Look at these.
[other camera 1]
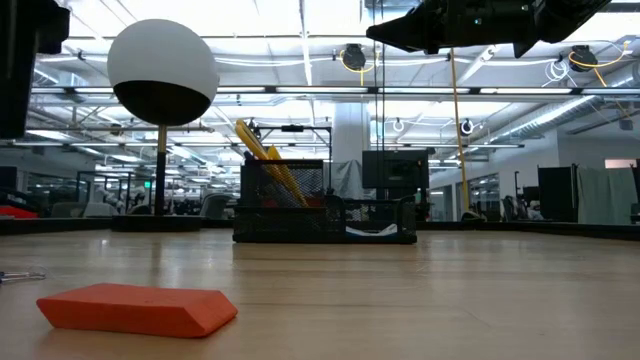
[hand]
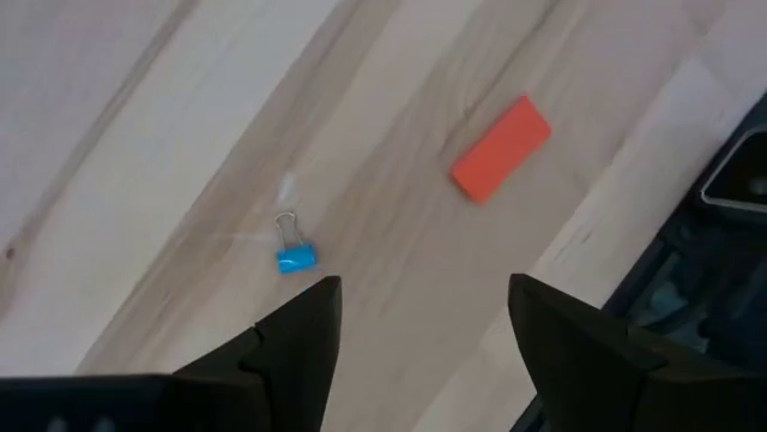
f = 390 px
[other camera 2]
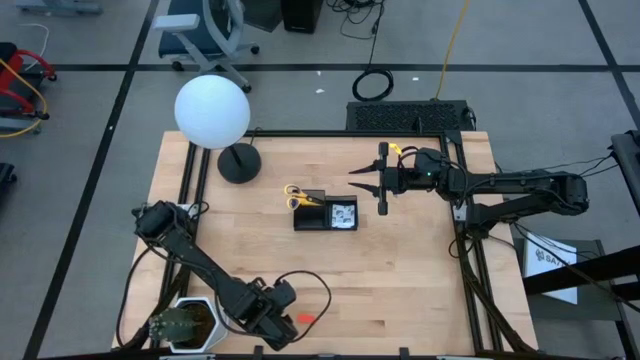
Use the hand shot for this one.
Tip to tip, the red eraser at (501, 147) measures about 4.8 cm.
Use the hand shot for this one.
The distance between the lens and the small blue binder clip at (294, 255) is 16.0 cm.
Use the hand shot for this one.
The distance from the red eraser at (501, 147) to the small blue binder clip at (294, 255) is 9.9 cm.
